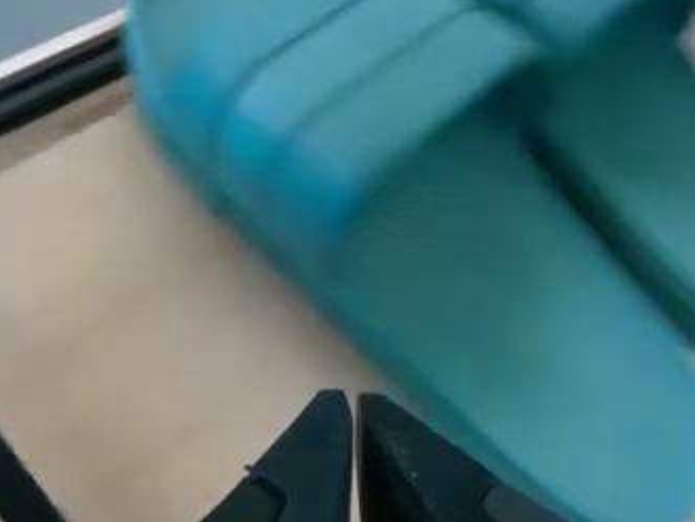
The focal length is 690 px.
A string stretched from point (77,49) to point (537,453) would measure thirty-five centimetres.
Relative to the camera, point (537,453) sits at a depth of twenty-one centimetres.
The depth at point (653,191) is twenty-eight centimetres.
Out of point (77,49) and point (129,305), closest to the camera is point (129,305).
Point (229,263) is at a depth of twenty-three centimetres.
Point (360,102) is at a depth of twenty centimetres.
The image puts point (176,258) at a depth of twenty-three centimetres.
